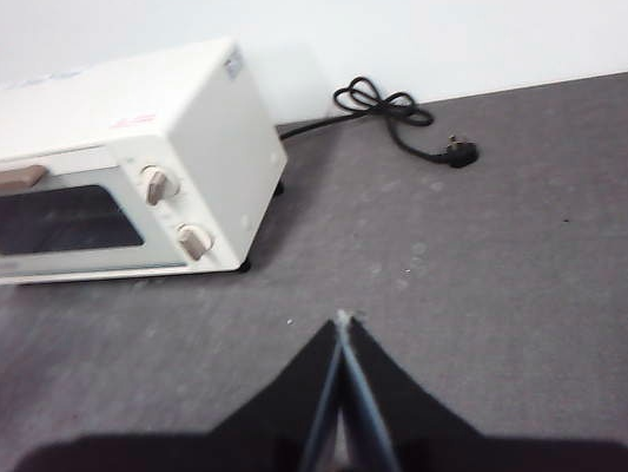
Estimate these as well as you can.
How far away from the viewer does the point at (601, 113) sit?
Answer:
Roughly 63.9 centimeters.
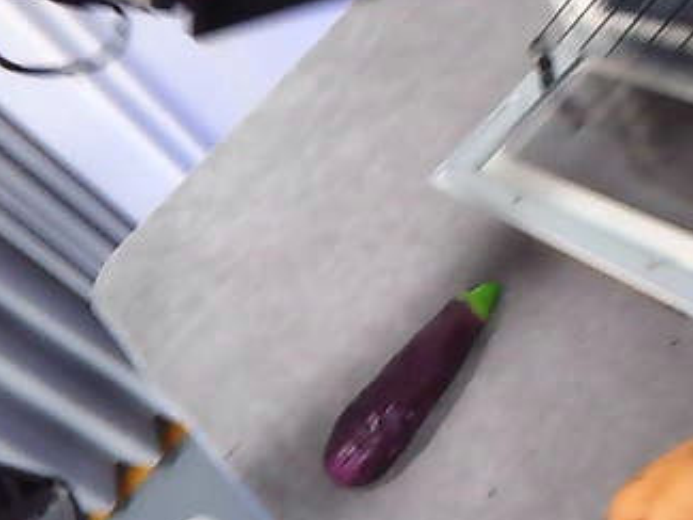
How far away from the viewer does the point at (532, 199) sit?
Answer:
Roughly 64.1 centimeters.
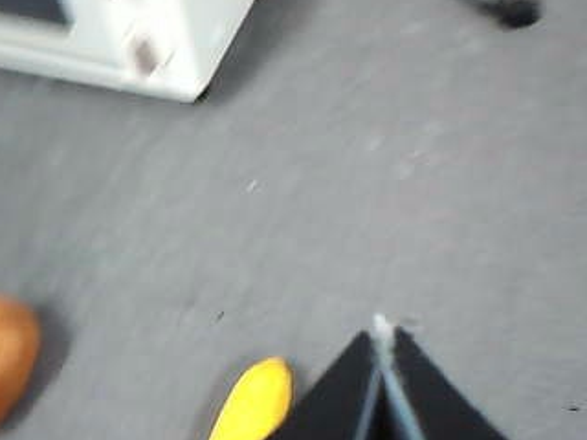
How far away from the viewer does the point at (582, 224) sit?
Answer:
Roughly 61.3 centimeters.
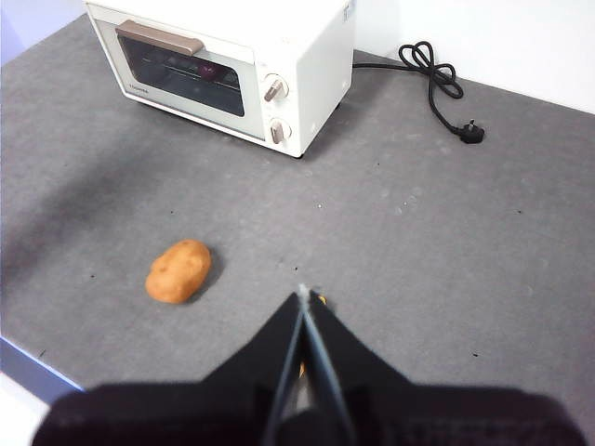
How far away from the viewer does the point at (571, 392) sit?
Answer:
Roughly 48.3 centimeters.
